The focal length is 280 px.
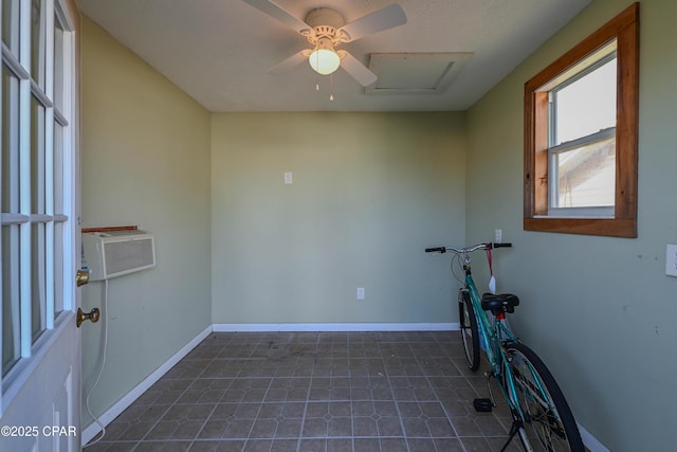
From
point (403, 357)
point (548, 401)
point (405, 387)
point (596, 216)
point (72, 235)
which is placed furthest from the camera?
point (403, 357)

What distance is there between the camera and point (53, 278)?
2.88 ft

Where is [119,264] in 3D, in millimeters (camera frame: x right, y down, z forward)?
(-1297, 225, 1674)

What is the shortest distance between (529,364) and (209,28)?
250 cm

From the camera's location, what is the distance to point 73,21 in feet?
3.32

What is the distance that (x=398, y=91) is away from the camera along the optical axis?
2461 millimetres

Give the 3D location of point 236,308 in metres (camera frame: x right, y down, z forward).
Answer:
(-1.09, 0.88, 3.03)

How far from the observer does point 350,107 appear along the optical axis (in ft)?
9.27

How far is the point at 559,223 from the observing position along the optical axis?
1.66 metres

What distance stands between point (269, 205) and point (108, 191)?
4.79 feet

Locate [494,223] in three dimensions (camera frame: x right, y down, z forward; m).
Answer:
(1.32, -0.02, 2.40)

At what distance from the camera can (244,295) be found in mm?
3023

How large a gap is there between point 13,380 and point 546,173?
8.37ft

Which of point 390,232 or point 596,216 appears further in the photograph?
point 390,232

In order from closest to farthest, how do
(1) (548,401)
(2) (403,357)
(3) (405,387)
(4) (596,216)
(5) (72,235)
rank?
(5) (72,235) → (1) (548,401) → (4) (596,216) → (3) (405,387) → (2) (403,357)

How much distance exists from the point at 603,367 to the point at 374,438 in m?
1.22

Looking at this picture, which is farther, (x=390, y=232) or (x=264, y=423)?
(x=390, y=232)

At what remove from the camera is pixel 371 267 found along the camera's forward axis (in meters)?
3.01

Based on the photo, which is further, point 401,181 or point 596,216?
point 401,181

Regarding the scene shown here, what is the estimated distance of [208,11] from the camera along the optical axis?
59.8 inches

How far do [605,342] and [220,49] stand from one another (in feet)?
9.01

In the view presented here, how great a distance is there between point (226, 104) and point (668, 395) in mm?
3459

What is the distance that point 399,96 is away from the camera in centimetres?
258
